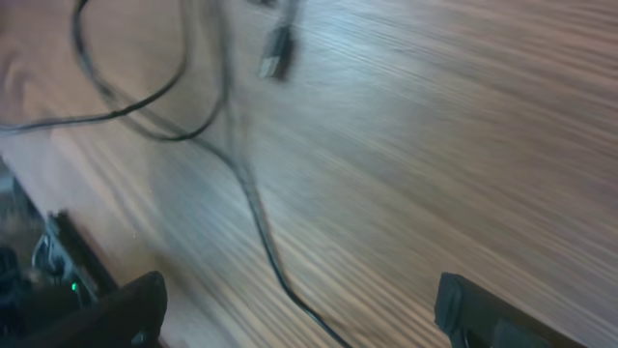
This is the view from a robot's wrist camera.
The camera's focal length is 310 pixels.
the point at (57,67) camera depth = 0.409 m
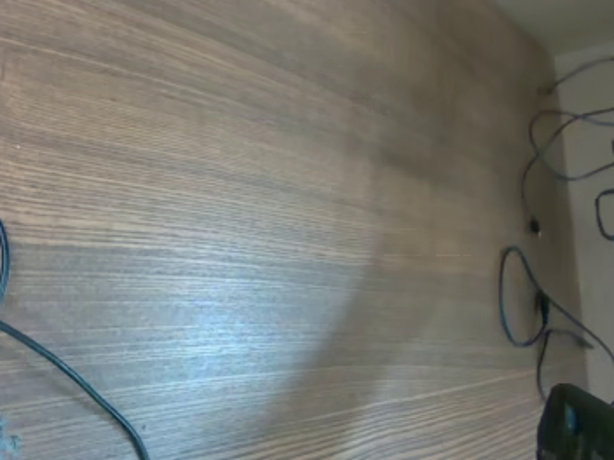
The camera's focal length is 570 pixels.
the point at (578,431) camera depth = 0.088 m
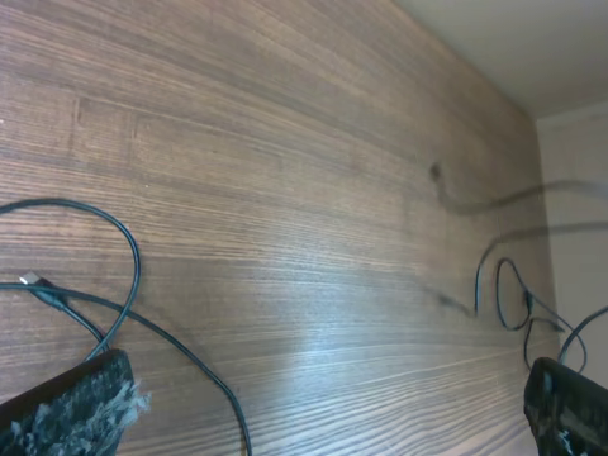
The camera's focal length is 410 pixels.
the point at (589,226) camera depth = 0.858 m
